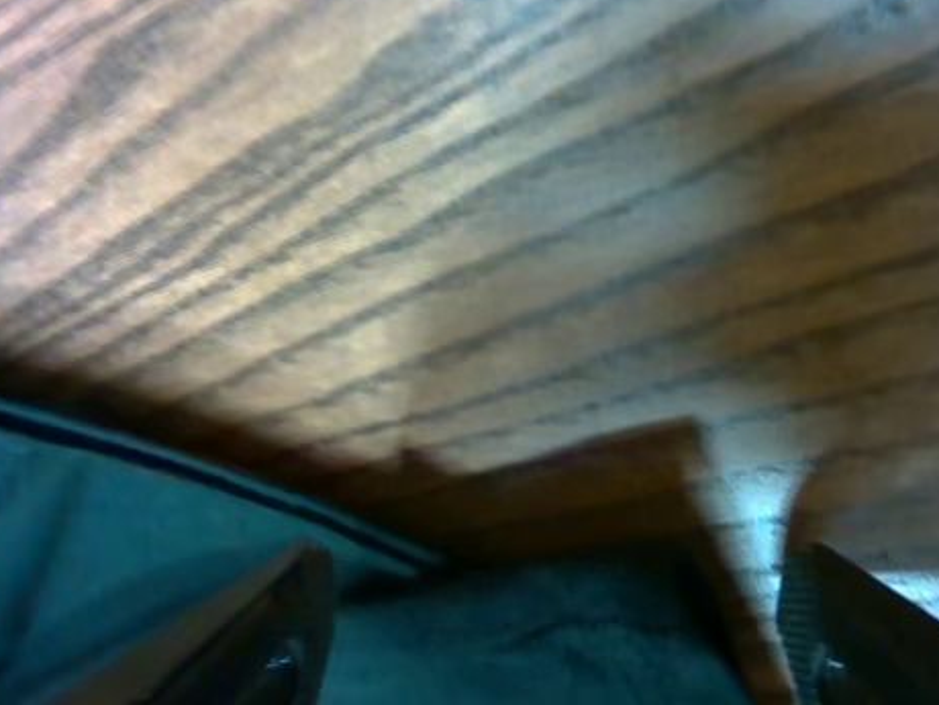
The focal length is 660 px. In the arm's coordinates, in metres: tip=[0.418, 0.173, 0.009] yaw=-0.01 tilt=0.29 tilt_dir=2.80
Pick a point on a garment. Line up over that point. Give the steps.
Garment: at (82, 532)
Going straight down, the gripper lands at: (581, 514)
Offset right in the image ≈ -0.111 m
Offset up in the image ≈ -0.023 m
Image right, in the arm's axes = (cos(yaw), sin(yaw)) = (cos(-0.01), sin(-0.01)) = (1.000, -0.010)
Image up, in the arm's axes = (-sin(yaw), cos(yaw)) = (0.010, 1.000)
Move = offset right × image right + offset up × image up = -0.111 × (1.000, -0.010) + (-0.023) × (0.010, 1.000) = (-0.111, -0.022) m
Goal = tip + move = (0.418, 0.173) + (-0.111, -0.022) = (0.307, 0.151) m
Length of the move = √((-0.111)² + (-0.022)²) = 0.113 m
Lined up before moving (within 0.02 m)? 0.113 ≥ 0.02, so no
